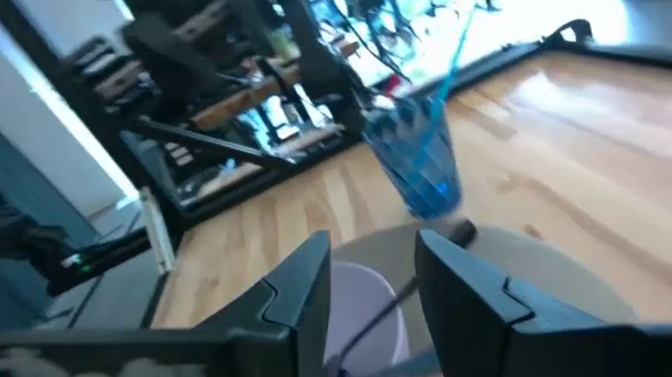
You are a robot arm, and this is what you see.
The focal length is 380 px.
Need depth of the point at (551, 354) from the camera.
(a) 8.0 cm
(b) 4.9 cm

b

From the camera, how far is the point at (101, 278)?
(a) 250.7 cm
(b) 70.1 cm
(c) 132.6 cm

b

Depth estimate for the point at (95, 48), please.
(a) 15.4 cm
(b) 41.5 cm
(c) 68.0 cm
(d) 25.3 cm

d

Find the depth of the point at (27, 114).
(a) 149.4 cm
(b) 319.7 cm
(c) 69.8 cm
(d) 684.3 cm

b

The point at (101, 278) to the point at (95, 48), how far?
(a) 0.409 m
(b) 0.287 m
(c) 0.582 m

c

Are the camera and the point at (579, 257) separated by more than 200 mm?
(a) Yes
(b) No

a

